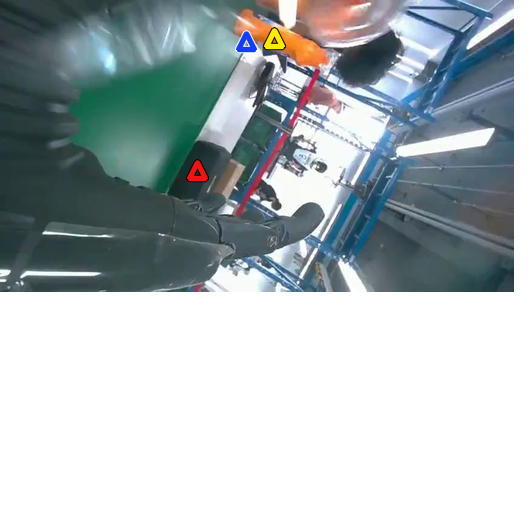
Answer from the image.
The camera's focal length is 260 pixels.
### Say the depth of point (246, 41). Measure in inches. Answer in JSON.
{"result_in": 34.0}

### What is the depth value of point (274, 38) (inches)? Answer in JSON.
{"result_in": 27.5}

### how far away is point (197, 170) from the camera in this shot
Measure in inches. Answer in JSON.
{"result_in": 36.5}

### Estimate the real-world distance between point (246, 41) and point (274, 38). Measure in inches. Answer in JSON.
{"result_in": 7.7}

